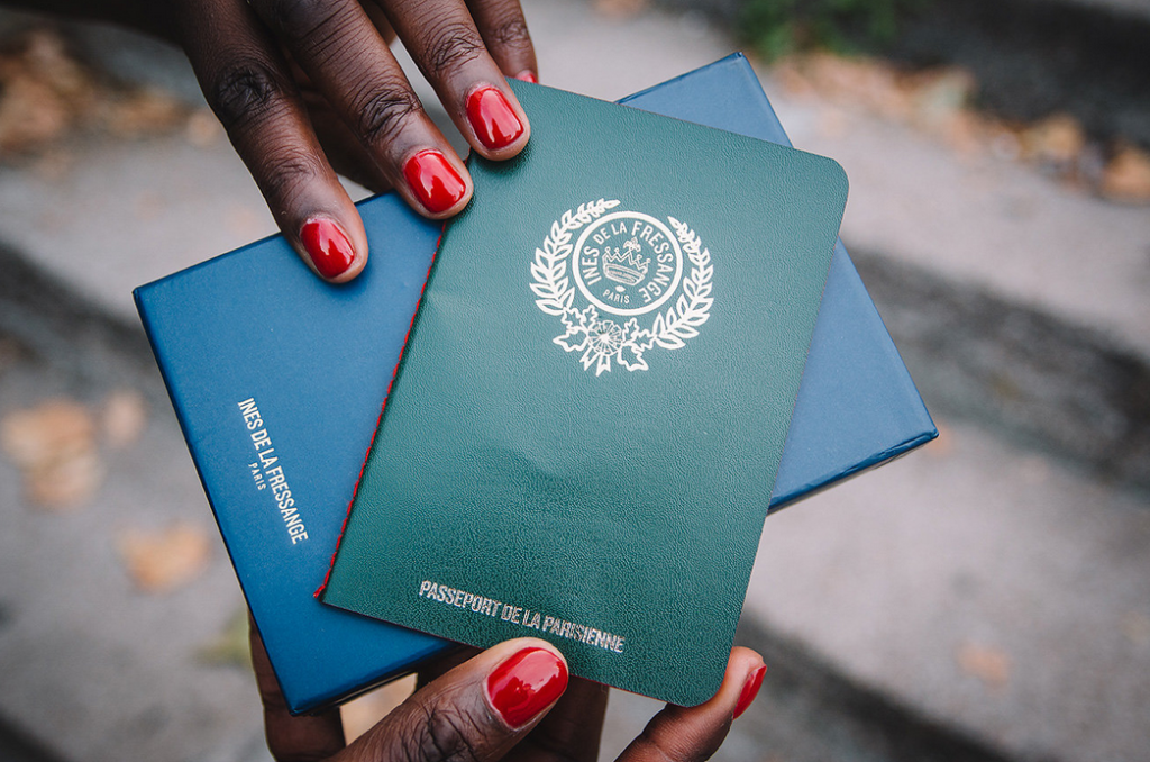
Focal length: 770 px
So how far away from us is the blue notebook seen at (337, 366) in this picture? 19.5 centimetres.
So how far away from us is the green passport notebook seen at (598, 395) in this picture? 18.8 centimetres.
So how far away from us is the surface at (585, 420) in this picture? 18.7 centimetres.
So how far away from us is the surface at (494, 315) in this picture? 19.1 centimetres.
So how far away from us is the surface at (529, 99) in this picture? 20.3 centimetres.
